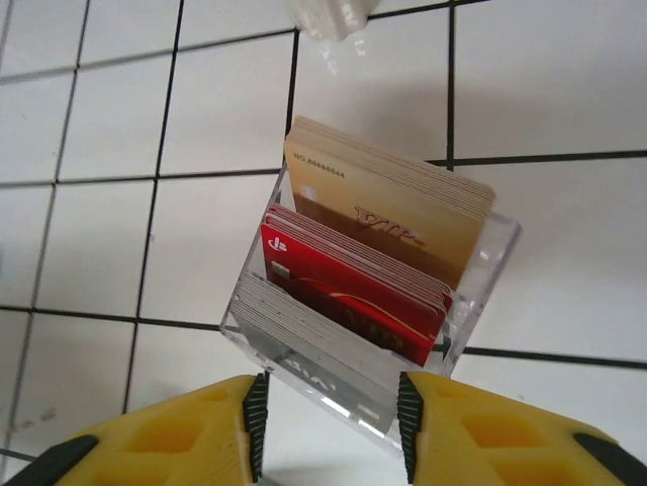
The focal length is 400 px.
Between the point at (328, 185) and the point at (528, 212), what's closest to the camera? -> point at (328, 185)
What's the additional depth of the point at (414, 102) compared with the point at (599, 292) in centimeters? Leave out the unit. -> 4.5
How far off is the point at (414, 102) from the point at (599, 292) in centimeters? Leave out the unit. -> 13.9
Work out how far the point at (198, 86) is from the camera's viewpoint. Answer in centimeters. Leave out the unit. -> 28.6
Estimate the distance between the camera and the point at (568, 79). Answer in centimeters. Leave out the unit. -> 20.8
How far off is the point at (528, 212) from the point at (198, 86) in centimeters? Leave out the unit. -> 23.3
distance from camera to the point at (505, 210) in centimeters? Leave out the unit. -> 20.7
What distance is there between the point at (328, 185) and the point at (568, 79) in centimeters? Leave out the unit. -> 14.7
